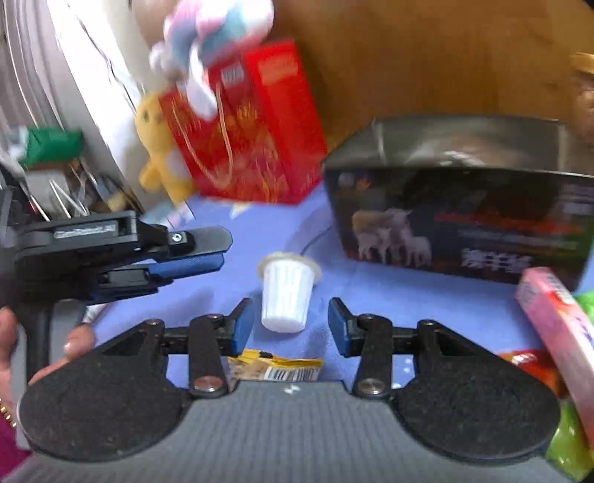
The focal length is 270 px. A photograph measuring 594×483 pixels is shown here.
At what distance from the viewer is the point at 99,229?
116 millimetres

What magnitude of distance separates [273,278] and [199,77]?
22.1 cm

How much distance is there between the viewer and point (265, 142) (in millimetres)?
295

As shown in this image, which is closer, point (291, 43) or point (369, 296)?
point (369, 296)

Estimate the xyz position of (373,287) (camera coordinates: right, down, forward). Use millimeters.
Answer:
(57, 34, 182)

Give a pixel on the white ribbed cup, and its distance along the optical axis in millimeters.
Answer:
[286, 294], 160 millimeters

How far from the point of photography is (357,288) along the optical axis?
0.611 feet

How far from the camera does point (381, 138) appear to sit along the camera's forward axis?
0.633 feet

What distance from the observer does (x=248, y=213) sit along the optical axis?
336 millimetres

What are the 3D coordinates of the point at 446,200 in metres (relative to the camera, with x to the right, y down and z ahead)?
(0.084, -0.020, 0.130)

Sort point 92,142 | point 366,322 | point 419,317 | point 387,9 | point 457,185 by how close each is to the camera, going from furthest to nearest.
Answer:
point 92,142
point 387,9
point 419,317
point 457,185
point 366,322

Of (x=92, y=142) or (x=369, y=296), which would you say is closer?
(x=369, y=296)

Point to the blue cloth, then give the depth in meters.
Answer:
[389, 296], 0.170 meters

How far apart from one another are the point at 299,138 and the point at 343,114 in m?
0.091

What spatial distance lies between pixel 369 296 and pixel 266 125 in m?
0.204

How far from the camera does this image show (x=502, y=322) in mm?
120

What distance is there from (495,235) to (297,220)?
0.197 meters

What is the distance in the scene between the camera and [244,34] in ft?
0.793

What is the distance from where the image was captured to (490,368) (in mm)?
52

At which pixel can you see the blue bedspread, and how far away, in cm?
[371,294], 17.8 cm
